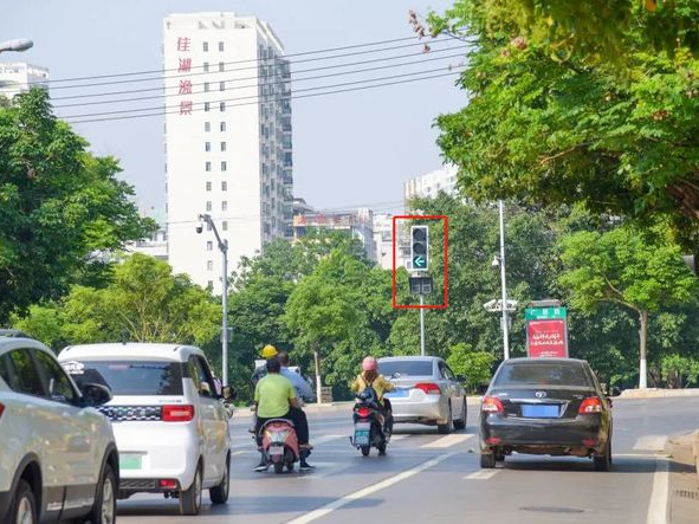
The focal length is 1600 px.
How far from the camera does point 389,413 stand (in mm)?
27100

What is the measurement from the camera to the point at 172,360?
15651 millimetres

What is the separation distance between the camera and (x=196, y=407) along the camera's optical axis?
619 inches

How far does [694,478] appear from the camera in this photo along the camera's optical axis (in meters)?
21.3

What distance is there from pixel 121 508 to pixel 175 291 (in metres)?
63.4

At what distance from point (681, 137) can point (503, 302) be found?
183 feet

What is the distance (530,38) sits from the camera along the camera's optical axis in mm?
10463

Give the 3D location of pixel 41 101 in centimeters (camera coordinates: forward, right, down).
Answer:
(5195, -1003, -525)

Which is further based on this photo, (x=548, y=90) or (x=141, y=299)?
(x=141, y=299)

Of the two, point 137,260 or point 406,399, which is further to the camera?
point 137,260

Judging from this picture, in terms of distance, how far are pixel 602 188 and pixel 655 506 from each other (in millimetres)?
10079

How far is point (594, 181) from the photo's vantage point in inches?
1014

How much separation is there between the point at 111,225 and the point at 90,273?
2599mm

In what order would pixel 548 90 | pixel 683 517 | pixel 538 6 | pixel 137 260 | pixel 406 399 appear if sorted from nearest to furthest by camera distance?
1. pixel 538 6
2. pixel 683 517
3. pixel 548 90
4. pixel 406 399
5. pixel 137 260

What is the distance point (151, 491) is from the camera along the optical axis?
50.2 feet

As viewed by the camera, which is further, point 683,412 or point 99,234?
point 99,234

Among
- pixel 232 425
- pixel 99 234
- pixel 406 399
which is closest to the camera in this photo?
pixel 406 399

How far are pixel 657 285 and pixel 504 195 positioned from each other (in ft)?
171

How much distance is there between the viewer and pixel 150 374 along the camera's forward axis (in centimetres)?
1568

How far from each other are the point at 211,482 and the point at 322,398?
205ft

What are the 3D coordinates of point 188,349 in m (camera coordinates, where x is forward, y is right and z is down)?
(16.10, -1.62, 0.88)

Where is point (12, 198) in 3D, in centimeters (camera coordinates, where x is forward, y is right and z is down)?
(4720, -999, -189)

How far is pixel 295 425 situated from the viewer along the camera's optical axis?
2243 centimetres
